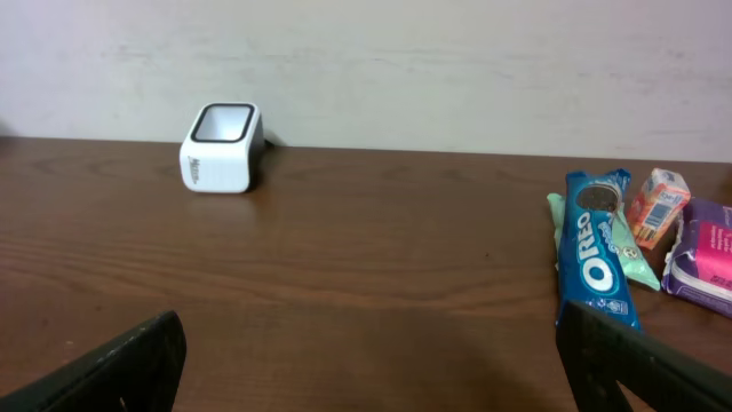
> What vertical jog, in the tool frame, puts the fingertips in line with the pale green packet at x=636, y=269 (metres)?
down by 0.123
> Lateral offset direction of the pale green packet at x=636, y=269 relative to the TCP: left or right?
right
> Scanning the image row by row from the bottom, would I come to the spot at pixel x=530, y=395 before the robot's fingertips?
Yes
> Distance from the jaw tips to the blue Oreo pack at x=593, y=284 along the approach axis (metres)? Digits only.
0.177
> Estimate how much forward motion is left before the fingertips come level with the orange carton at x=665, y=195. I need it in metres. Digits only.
0.273
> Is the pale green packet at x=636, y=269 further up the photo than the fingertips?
Yes
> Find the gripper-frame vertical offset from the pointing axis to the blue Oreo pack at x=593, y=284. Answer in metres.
down by 0.113
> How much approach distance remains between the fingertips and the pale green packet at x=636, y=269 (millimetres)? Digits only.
212
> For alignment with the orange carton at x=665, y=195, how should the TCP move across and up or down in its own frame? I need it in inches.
right by 12.0, down by 2.9
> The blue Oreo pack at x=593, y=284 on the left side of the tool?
No
